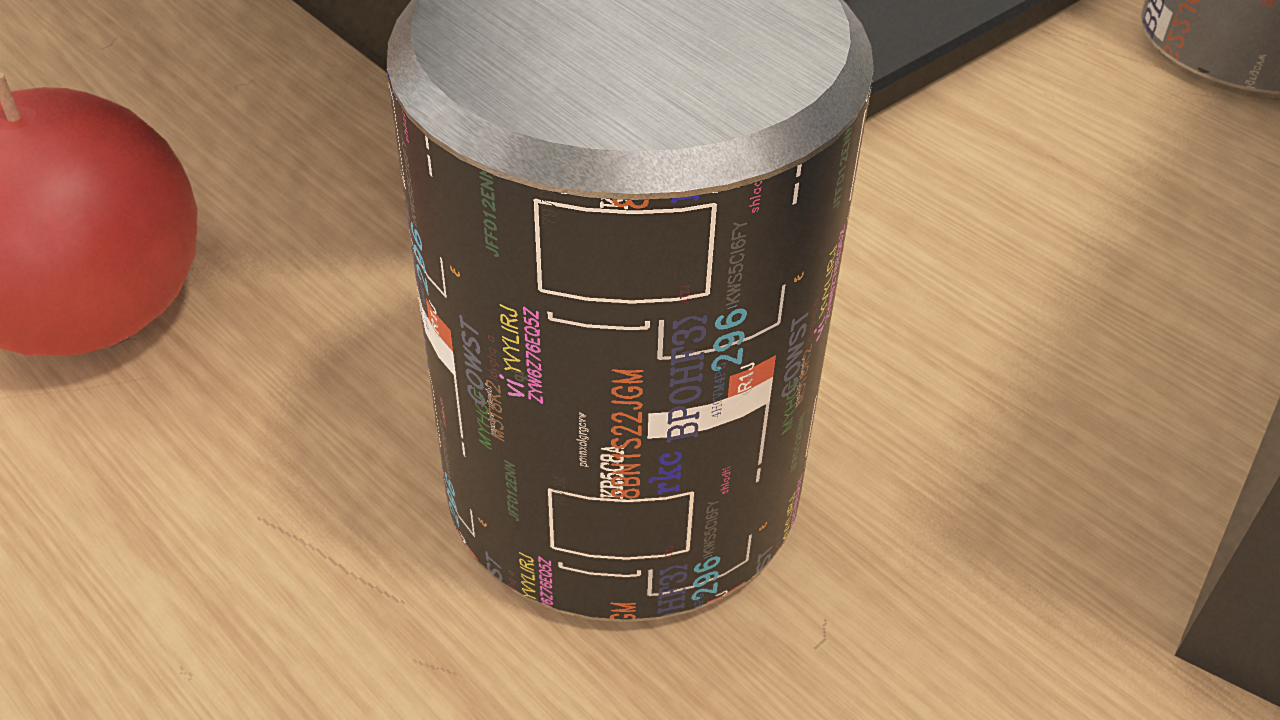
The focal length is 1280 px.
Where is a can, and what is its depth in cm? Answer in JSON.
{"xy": [626, 278], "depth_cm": 18.1}
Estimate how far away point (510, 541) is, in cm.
23.6
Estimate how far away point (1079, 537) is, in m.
0.265
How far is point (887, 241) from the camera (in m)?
0.330
